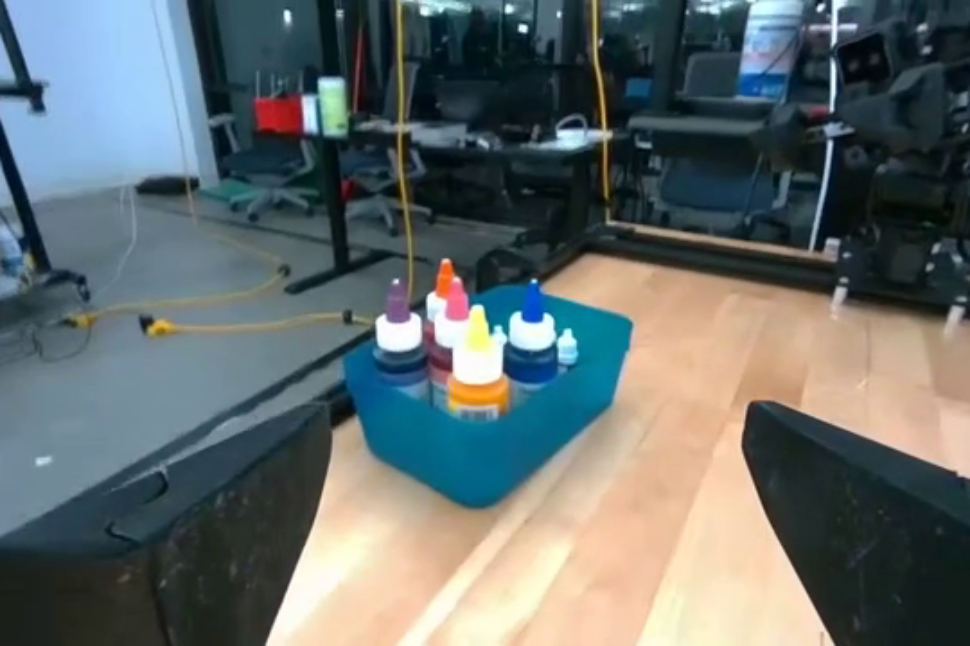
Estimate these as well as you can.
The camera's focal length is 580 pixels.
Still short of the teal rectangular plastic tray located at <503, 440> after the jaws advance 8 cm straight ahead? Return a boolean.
True
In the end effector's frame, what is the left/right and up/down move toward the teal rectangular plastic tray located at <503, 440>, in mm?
Left by 3 mm; down by 114 mm
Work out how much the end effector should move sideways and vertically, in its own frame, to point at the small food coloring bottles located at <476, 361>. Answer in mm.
Left by 18 mm; down by 68 mm
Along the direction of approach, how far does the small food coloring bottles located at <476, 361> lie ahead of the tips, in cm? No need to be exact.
Approx. 19 cm
